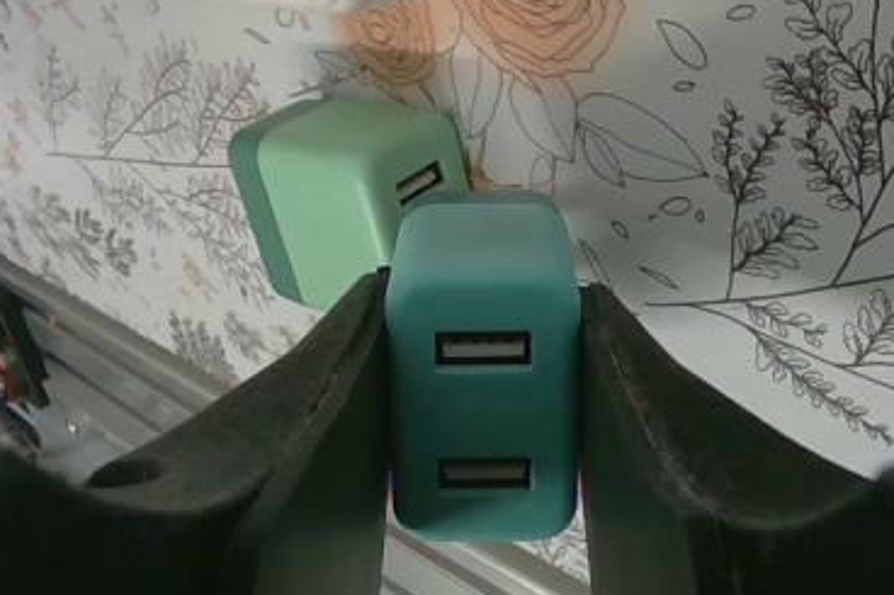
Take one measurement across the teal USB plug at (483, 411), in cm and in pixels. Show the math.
Physical span ~ 5.0 cm
Endpoints: (483, 195), (483, 540)
Span in pixels = 540 - 195 = 345 px
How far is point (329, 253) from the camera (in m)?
0.19
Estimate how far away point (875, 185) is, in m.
0.13
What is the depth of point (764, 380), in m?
0.16
